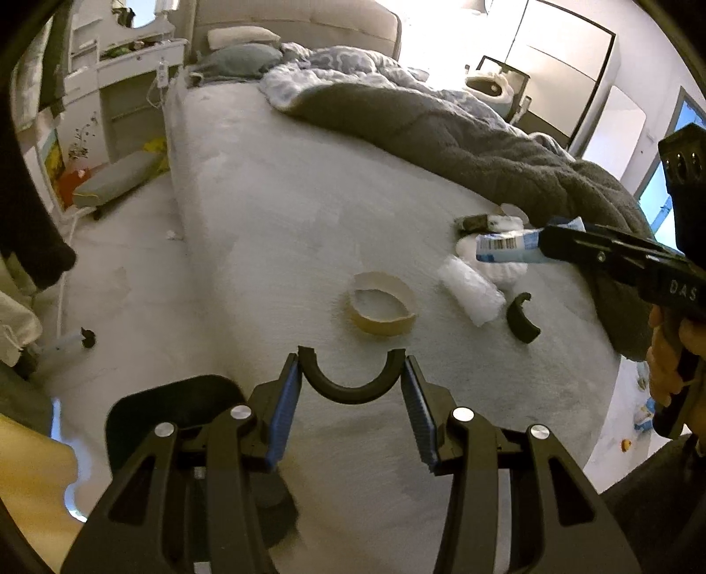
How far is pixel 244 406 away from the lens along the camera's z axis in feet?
0.254

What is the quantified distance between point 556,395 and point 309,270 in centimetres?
24.7

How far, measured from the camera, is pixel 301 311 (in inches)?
7.73

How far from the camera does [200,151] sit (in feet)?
1.189

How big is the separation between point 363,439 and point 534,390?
0.492ft

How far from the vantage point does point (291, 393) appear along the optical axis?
0.094 meters

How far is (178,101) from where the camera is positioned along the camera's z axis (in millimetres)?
679

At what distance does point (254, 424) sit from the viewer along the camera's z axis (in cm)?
7.3

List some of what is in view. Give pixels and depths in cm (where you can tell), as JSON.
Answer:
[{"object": "grey bed", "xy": [274, 230], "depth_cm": 24.3}, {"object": "tape ring", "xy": [382, 309]}, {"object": "black half-ring", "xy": [352, 395]}, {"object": "crumpled plastic wrap", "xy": [472, 289], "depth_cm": 20.3}]

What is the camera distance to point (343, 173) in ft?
1.079

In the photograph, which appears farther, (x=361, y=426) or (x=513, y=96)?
(x=513, y=96)

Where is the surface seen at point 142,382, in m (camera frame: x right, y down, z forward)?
(-0.492, 0.214, 0.476)

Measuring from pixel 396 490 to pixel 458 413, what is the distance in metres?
0.098

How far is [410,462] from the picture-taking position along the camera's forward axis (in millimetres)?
140

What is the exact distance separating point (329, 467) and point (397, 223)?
0.235 meters

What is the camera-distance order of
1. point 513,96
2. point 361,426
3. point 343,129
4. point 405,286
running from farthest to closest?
point 513,96 > point 343,129 > point 405,286 > point 361,426

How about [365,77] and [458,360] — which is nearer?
[458,360]

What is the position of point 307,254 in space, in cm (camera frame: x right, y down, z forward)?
(-3.7, -3.2, 22.9)
